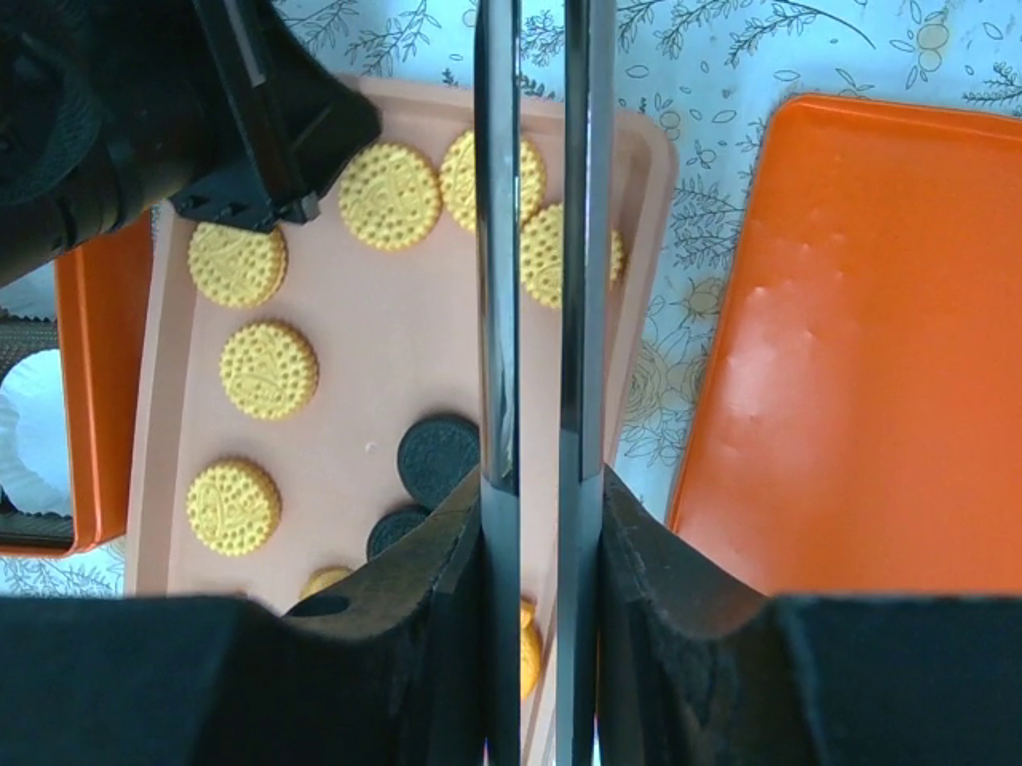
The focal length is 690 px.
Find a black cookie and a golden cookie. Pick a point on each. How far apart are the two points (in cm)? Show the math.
Black cookie: pixel (438, 446), depth: about 32.8 cm
Golden cookie: pixel (269, 363), depth: about 33.6 cm
Difference in the image plane: about 9.3 cm
Depth difference = 33.6 - 32.8 = 0.8 cm
Total distance = sqrt(difference in the image plane^2 + depth difference^2) = sqrt(9.3^2 + 0.8^2) = 9.3 cm
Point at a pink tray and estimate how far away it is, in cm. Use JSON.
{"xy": [382, 307], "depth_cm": 33.3}
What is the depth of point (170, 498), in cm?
35.9
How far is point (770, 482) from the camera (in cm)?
33.2
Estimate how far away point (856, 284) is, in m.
0.315
